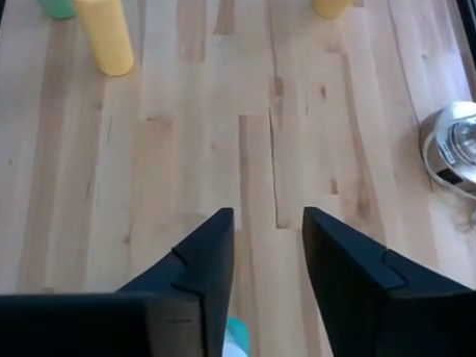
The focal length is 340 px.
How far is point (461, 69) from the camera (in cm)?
55.3
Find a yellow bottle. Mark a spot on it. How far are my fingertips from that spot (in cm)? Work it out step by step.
Where the fingertips would meet: at (276, 225), depth ≈ 10.9 cm
Yellow bottle: at (89, 1), depth ≈ 32.8 cm
Forward = object depth - fingertip depth = 32.8 - 10.9 = 21.9 cm
Right of the fingertips ≈ -16.0 cm
Down from the fingertips ≈ -18.0 cm
Straight-line distance = sqrt(forward^2 + right^2 + down^2) = sqrt(21.9^2 + (-16.0)^2 + (-18.0)^2) = 32.6 cm
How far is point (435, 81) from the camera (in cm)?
53.6
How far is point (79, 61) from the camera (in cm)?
44.9
